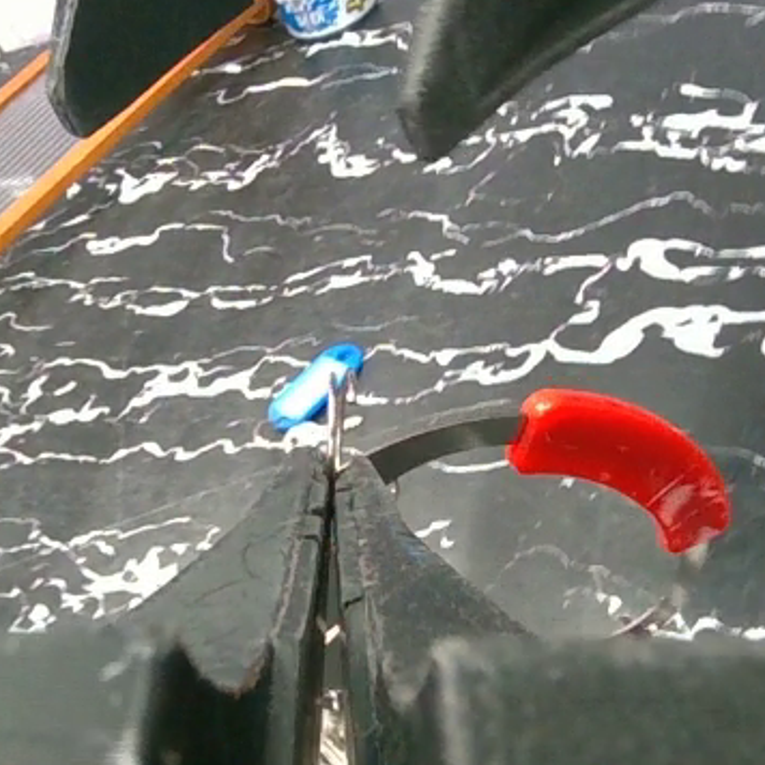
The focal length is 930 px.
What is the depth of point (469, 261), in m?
0.415
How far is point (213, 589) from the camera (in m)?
0.087
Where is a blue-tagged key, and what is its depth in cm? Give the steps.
Position in the image: (297, 405)
Endpoints: (276, 427), (357, 346)
Span in the image = sqrt((357 - 276)^2 + (427 - 346)^2) = 115 px
Actual span ≈ 5.0 cm
Distance from the camera = focal length * actual span / span in the image = 930 * 5.0 / 115 = 40.4 cm
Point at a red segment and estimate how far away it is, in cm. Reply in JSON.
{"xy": [600, 441], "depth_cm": 16.3}
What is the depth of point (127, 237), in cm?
54.3
